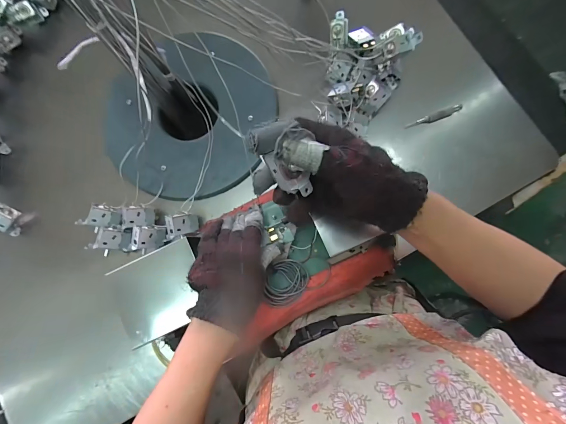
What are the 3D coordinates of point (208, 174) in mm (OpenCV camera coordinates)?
(-127, -64, 481)

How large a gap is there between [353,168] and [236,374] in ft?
1.26

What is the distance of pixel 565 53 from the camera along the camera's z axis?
0.69 metres

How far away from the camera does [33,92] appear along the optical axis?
23.60 inches

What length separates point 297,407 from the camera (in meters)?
0.23

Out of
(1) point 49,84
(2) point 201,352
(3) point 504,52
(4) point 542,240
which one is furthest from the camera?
(4) point 542,240

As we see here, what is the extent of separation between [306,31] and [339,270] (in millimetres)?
451

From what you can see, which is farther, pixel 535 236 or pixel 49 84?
pixel 535 236

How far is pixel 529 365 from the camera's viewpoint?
0.22 meters

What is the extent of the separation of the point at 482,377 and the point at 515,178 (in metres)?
0.39

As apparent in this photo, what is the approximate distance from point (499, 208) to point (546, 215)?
82.9 cm

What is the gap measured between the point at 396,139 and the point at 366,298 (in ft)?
0.97

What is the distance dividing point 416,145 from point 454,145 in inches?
2.32

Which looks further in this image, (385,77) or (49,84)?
(49,84)

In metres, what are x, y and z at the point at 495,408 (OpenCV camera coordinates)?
(0.135, 0.125, 0.180)

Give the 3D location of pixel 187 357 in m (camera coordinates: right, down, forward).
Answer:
(-0.105, 0.161, 0.311)

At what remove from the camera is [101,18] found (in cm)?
34.9

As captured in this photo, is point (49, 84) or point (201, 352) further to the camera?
point (49, 84)

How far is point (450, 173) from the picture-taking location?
47.6 cm

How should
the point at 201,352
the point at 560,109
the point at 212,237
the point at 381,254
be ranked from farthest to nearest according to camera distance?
1. the point at 560,109
2. the point at 381,254
3. the point at 212,237
4. the point at 201,352

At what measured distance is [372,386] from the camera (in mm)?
218

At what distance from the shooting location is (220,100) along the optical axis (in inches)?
20.13

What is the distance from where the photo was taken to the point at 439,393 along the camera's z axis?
7.79 inches
